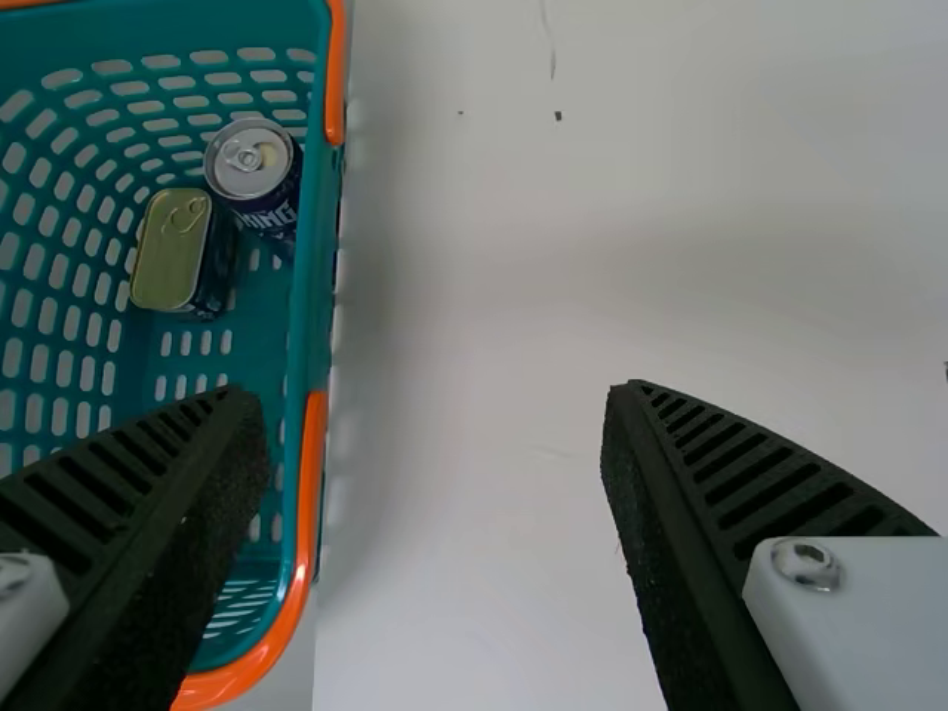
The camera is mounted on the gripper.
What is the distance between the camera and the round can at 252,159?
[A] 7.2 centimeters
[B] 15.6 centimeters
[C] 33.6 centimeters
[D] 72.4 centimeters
[C]
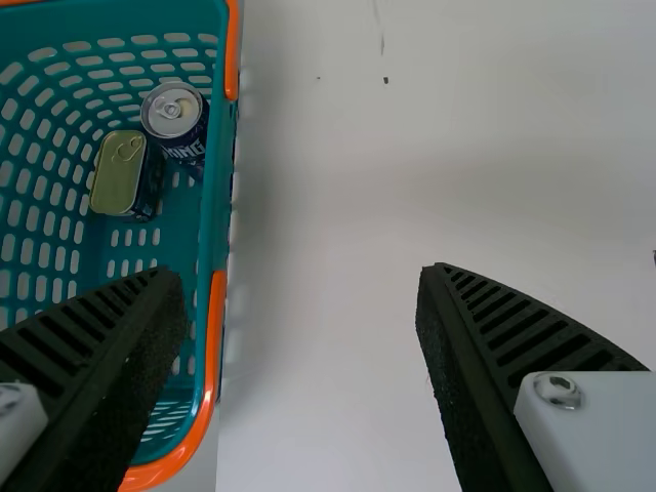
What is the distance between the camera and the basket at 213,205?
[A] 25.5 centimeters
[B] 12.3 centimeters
[A]
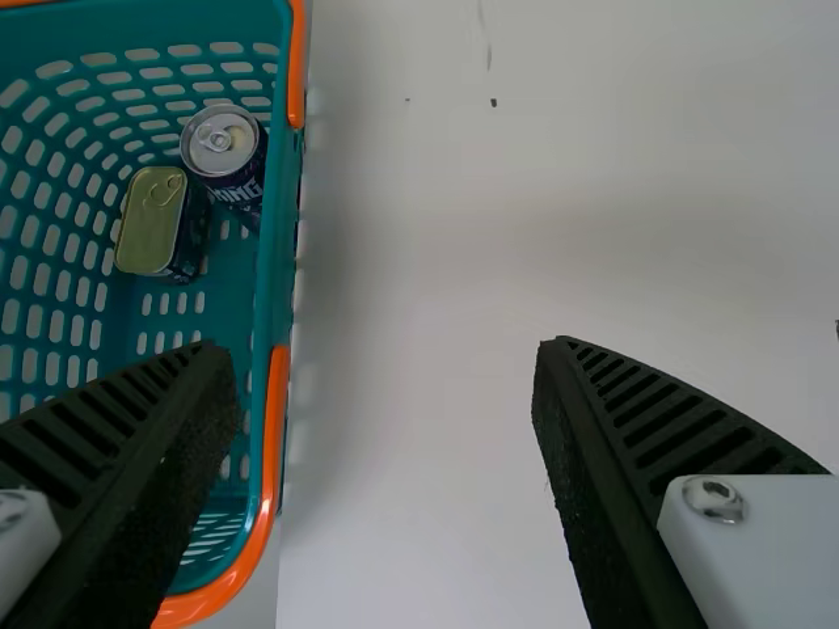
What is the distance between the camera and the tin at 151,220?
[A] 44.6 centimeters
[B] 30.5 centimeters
[A]
